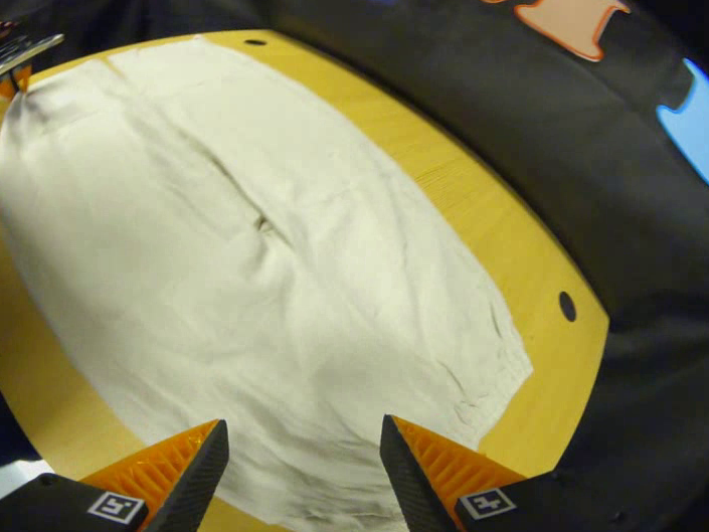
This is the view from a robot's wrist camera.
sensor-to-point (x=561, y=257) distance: 49 cm
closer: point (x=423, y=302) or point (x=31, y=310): point (x=31, y=310)
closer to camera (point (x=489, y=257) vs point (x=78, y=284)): point (x=78, y=284)
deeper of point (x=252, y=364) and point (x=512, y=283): point (x=512, y=283)
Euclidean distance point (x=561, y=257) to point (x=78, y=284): 65 cm
